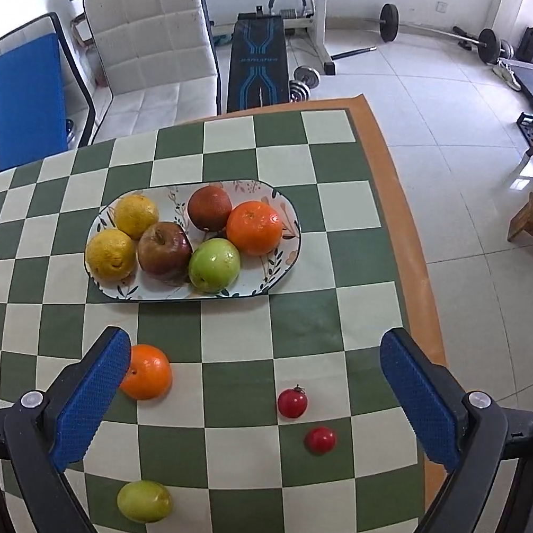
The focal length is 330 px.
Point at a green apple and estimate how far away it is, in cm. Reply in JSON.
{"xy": [213, 265], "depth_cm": 32.8}
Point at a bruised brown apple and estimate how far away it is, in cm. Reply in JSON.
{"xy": [163, 249], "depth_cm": 33.6}
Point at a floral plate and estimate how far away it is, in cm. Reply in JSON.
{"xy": [260, 273], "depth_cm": 36.9}
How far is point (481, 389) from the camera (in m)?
0.858
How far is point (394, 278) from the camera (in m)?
0.364
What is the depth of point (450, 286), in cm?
104.4
